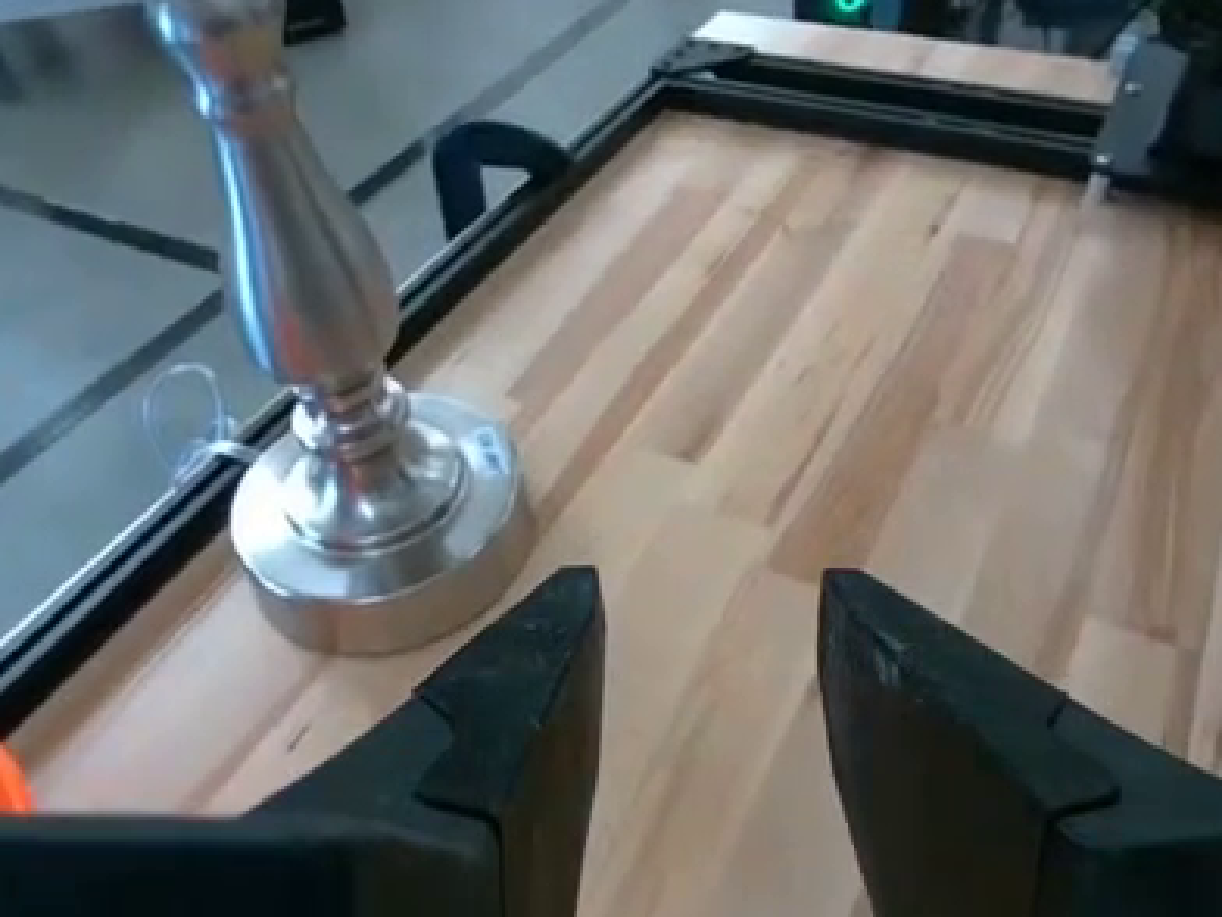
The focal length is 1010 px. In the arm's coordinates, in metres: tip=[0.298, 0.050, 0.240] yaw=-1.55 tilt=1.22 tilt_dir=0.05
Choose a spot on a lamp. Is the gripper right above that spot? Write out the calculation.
Lamp: pixel (338, 453)
Going straight down, the gripper lands: below the picture
Error right in the picture ≈ -0.139 m
Error up in the picture ≈ 0.232 m
Picture right, in the arm's axes = (cos(yaw), sin(yaw)) = (cos(-1.55), sin(-1.55)) = (0.021, -1.000)
Picture up, in the arm's axes = (-sin(yaw), cos(yaw)) = (1.000, 0.021)
Move = error right × picture right + error up × picture up = -0.139 × (0.021, -1.000) + 0.232 × (1.000, 0.021) = (0.229, 0.144) m
Goal = tip + move = (0.298, 0.050) + (0.229, 0.144) = (0.527, 0.194) m
Distance to move = √(0.229² + 0.144²) = 0.271 m
Lined up (within 0.02 m)? 0.271 ≥ 0.02, so no
